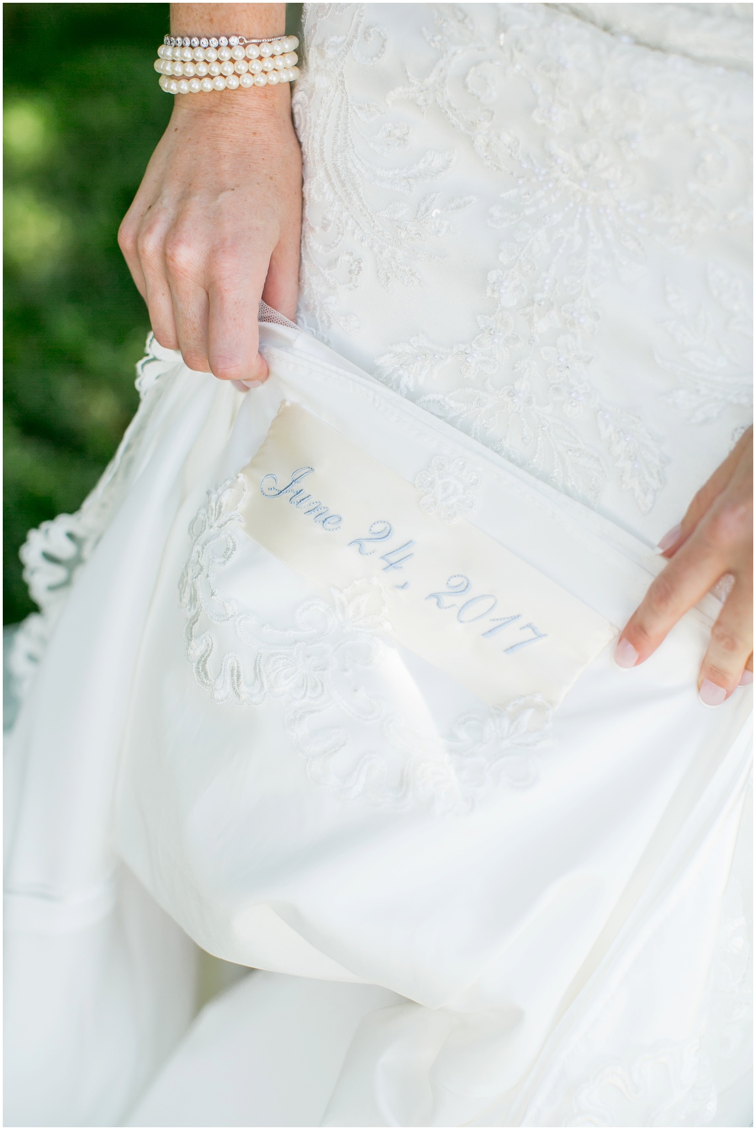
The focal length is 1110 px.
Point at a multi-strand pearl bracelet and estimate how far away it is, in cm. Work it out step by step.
Position in the image: (224, 62)
Opposite edges: (155, 65), (296, 59)
Apparent size = √((296 - 155)² + (65 - 59)²) = 141 px
Physical size ≈ 6.4 cm
Depth = focal length · physical size / apparent size = 1110 · 6.4 / 141 = 50.4 cm
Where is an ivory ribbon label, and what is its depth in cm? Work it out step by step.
Position in the image: (416, 566)
Opposite edges: (256, 454), (575, 675)
Apparent size = √((575 - 256)² + (675 - 454)²) = 388 px
Physical size ≈ 16.1 cm
Depth = focal length · physical size / apparent size = 1110 · 16.1 / 388 = 46.1 cm
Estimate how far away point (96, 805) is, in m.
0.555
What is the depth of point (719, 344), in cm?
42.3
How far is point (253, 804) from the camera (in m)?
0.462
